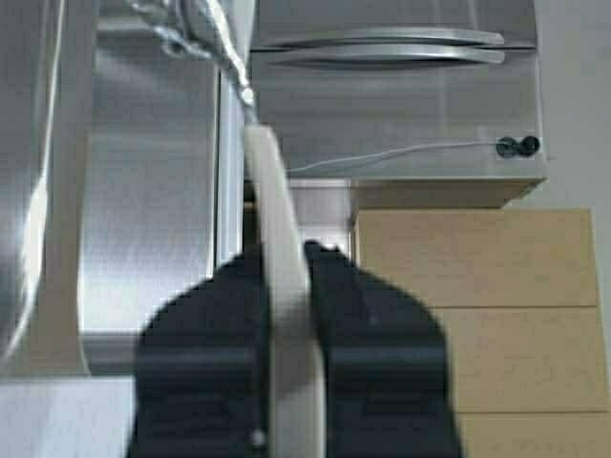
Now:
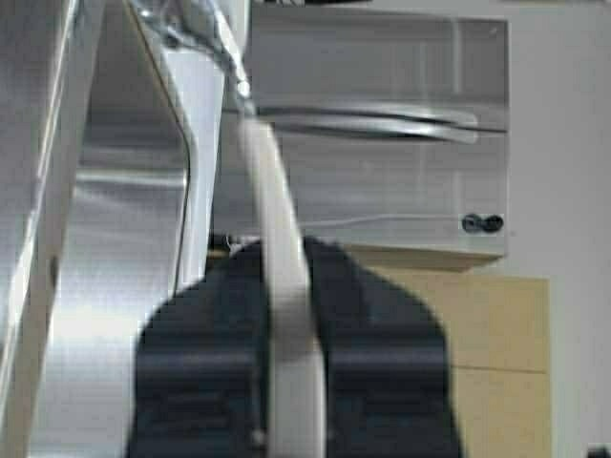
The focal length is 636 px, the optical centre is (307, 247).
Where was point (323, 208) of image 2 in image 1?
[351, 144]
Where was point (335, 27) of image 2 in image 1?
out of view
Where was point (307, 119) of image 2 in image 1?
[329, 55]
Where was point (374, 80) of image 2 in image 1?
[395, 10]
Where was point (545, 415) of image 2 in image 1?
[596, 349]
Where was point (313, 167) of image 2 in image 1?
[338, 103]
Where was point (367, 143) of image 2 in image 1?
[391, 75]
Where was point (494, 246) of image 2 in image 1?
[531, 170]
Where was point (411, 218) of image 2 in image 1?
[443, 147]
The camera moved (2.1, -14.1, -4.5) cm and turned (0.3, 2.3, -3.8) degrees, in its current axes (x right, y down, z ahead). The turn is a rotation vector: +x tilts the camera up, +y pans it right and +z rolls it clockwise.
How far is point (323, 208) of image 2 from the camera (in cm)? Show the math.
In image 1: (351, 144)
Lens distortion: small
Corrected for the turn = (351, 144) rotated by (-0.3, -2.3, 3.8) degrees = (332, 150)
Shift in y = 150 - 208 = -58 px
Pixels from centre = 150 - 247 = -97 px
Depth = (focal length * move down - pixels from centre * move ahead) / shift = (636 * (-14.1) - (-97) * (-4.5)) / (-58) = (-8967.6 - 436.5) / (-58) = -9404.1 / (-58) = 162.1 cm
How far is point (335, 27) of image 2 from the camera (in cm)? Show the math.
In image 1: out of view, so can't triangulate
Depth by eye ~ 170.7 cm
